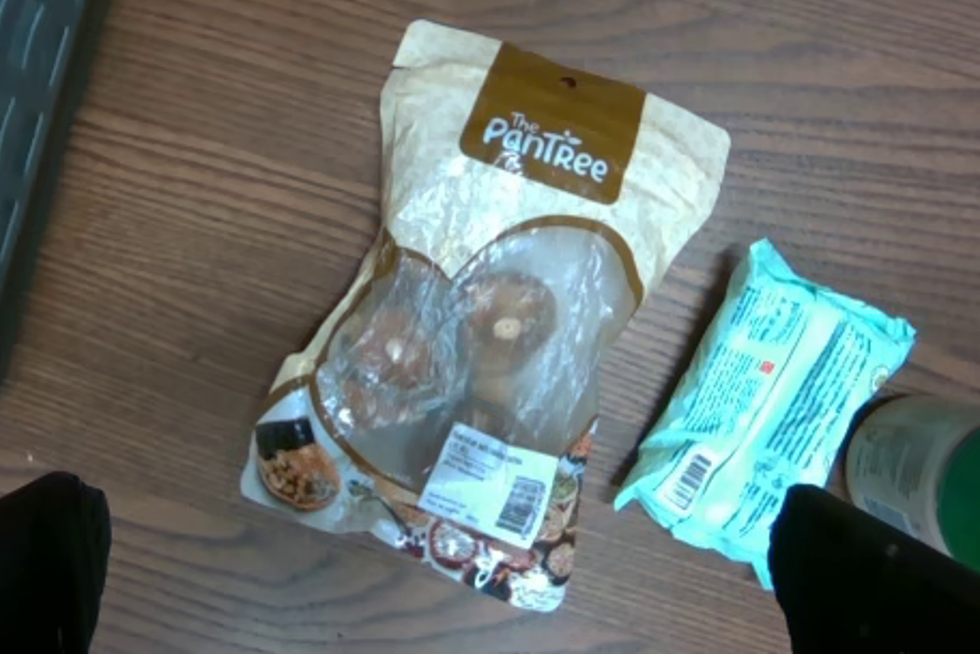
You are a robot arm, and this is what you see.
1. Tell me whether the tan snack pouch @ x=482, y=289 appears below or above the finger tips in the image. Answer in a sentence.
The tan snack pouch @ x=482, y=289 appears above the finger tips in the image.
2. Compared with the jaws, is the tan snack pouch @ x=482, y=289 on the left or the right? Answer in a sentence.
Relative to the gripper, the tan snack pouch @ x=482, y=289 is on the right.
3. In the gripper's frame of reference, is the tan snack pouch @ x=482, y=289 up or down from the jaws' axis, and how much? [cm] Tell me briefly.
Go 6.0 cm down.
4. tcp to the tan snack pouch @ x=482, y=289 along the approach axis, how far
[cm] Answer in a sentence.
The along-axis distance from the fingertips to the tan snack pouch @ x=482, y=289 works out to 18.1 cm.
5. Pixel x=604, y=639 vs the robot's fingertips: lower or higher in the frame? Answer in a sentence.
In the frame, pixel x=604, y=639 appears lower than the robot's fingertips.
